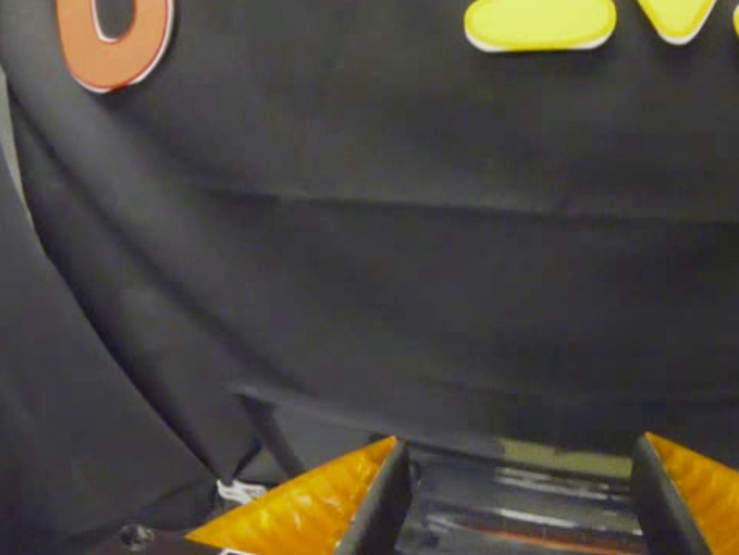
how far the spot at pixel (702,264) from the spot at pixel (533,411)
Answer in centimeters. -> 35.4cm
distance from camera to the spot at pixel (533,411)? Answer in centimeters. -> 65.1cm
Which one is deeper in the image, the spot at pixel (574,245) or the spot at pixel (556,340)? -> the spot at pixel (556,340)
The spot at pixel (702,264) and the spot at pixel (129,72): how much farther off is the second one? Answer in centimeters. -> 13.7cm
Now find how far the spot at pixel (603,110) is from the spot at pixel (556,340). Answer in centimeters. -> 31.1cm
